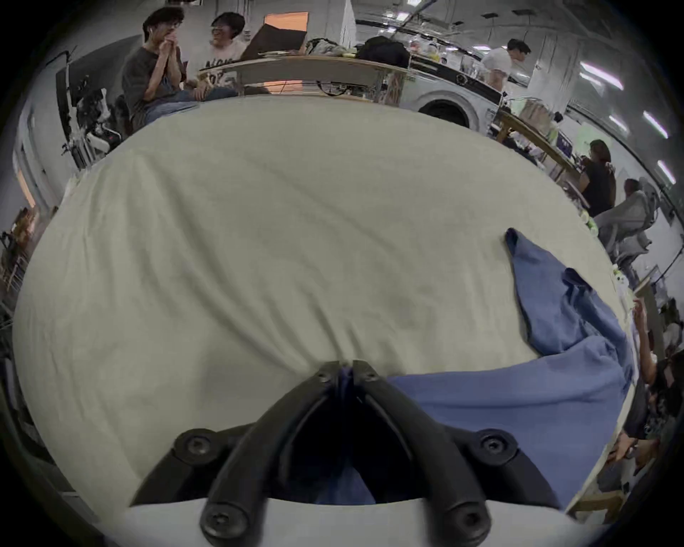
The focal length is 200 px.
What depth does the camera see pixel x=192, y=201 at?
=> 12.8cm.
How far does pixel x=480, y=124 lie from the point of view of this shot?
=> 79.1cm.
Roughly how far is pixel x=258, y=109 from pixel x=280, y=122 in the actual scene?
=> 15.4cm.
Q: distance between pixel x=264, y=116 and pixel x=480, y=124?
=> 124.0cm.
